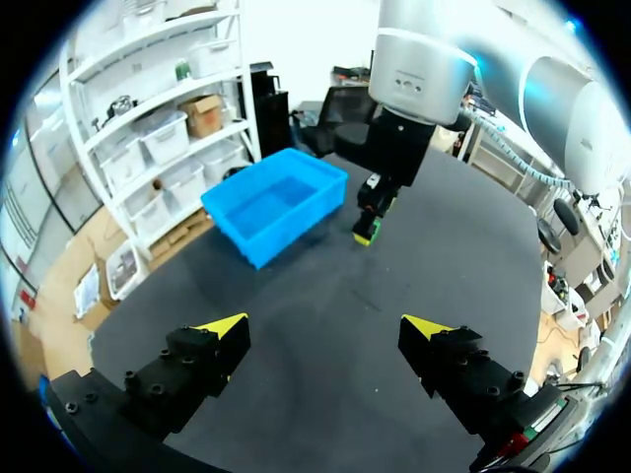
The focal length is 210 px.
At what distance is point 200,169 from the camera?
1157 millimetres

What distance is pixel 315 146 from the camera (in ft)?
4.10

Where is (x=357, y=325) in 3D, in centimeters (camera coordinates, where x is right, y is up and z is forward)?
(4.5, -11.5, 26.5)

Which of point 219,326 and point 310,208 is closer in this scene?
point 219,326

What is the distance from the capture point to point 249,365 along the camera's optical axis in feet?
0.74

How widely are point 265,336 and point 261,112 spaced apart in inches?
63.91

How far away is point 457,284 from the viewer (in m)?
0.30

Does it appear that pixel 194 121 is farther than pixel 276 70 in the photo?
No

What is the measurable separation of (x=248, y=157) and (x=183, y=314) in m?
1.60

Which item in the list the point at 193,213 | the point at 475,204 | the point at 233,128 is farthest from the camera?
the point at 193,213

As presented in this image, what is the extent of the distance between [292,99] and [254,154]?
35.80 inches

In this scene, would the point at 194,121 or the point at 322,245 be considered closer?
the point at 322,245

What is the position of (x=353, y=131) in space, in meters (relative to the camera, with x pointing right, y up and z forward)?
(0.036, 0.135, 0.230)

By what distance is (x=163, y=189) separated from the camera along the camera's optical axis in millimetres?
1010

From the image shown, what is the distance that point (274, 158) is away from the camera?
0.41 m

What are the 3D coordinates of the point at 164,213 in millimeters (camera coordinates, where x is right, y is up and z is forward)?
(-1071, 187, 1080)

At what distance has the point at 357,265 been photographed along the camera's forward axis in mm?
328

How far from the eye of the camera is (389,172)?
8.47 inches

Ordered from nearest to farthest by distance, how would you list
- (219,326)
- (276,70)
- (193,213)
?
(219,326) → (193,213) → (276,70)

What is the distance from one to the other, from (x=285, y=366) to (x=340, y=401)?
0.276 feet

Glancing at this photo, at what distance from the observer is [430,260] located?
336 mm

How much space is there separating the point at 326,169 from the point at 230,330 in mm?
354

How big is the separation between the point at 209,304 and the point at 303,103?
6.974 ft
